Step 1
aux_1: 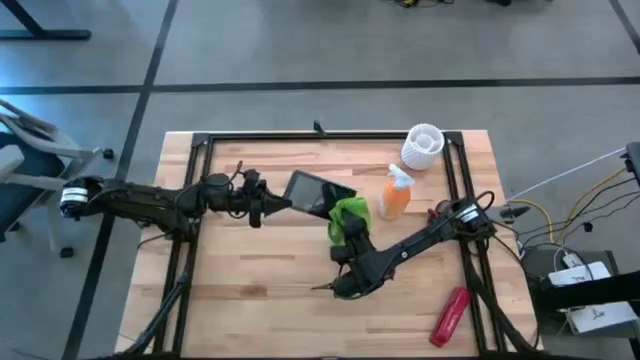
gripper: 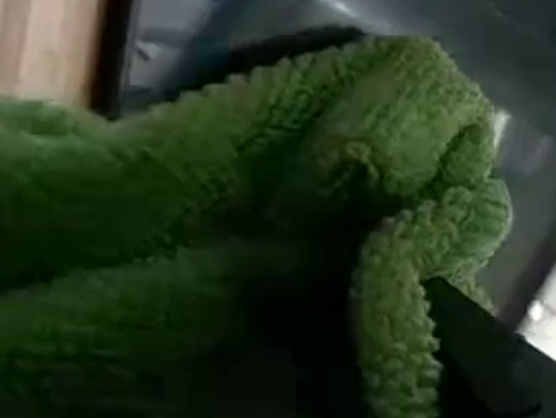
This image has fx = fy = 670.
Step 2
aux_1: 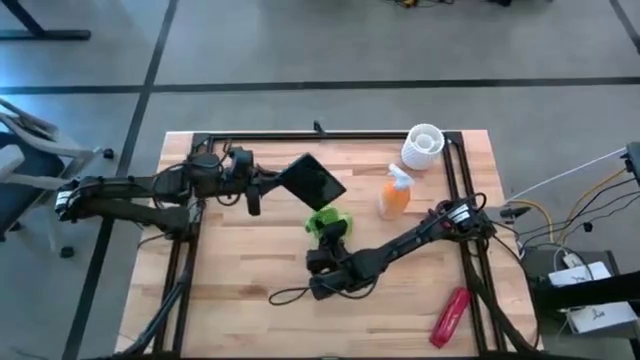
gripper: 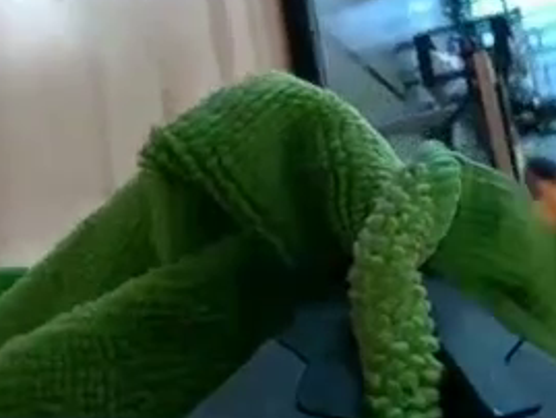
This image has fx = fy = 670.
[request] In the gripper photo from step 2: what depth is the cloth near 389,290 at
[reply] 79 mm.
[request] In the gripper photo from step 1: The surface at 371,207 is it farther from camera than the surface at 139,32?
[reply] no
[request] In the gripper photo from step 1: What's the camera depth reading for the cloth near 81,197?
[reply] It's roughly 90 mm from the lens.
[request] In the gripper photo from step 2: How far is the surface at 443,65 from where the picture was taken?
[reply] I'd say 3600 mm.
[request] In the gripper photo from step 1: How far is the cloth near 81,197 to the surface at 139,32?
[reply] Roughly 433 mm.
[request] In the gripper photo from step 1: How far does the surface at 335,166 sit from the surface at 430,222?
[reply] It's about 14 mm.
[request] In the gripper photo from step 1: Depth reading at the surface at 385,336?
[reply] Estimated at 74 mm.
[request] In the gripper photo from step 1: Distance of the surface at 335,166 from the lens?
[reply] That's 87 mm.
